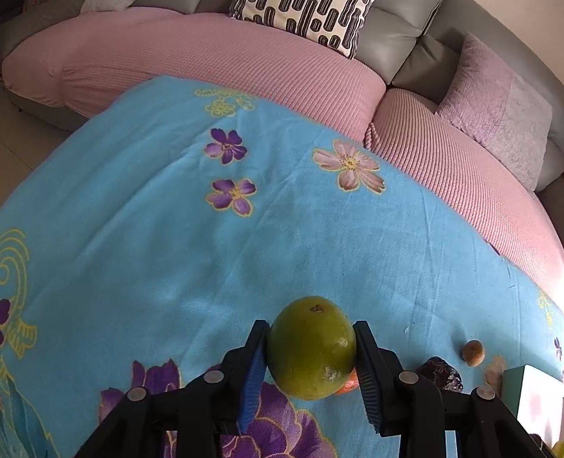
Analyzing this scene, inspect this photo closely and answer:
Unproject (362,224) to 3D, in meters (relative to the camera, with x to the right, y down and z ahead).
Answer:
(0.074, -0.005, 0.237)

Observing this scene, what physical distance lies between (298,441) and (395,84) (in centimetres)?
90.8

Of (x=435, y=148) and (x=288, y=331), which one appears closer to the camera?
(x=288, y=331)

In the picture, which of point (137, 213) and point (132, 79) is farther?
point (132, 79)

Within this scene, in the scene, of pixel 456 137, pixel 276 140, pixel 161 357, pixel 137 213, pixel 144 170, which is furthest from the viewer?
pixel 456 137

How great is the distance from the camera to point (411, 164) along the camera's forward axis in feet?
1.217

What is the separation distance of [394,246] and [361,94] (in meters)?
0.389

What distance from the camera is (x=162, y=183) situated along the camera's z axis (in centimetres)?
19.8

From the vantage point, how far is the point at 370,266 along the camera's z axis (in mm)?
212

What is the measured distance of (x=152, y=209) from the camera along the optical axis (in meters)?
0.184

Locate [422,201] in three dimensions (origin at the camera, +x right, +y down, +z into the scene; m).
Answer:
(0.168, -0.037, 0.285)

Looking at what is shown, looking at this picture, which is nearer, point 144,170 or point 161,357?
point 161,357

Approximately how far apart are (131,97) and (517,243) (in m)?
0.644

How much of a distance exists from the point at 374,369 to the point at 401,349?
129 mm

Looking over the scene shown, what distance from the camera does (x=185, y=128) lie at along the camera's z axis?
9.44 inches

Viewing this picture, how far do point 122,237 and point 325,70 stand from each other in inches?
19.01

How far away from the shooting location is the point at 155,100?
0.841 feet

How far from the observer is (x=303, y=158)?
0.861ft

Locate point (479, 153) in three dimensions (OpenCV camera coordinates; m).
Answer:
(0.467, -0.201, 0.488)

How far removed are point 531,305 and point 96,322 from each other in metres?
0.518

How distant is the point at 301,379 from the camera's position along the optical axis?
8.8 cm

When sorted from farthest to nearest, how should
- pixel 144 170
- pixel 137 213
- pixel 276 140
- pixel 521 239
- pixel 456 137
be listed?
pixel 456 137
pixel 521 239
pixel 276 140
pixel 144 170
pixel 137 213

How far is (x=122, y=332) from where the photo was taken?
13.1 centimetres
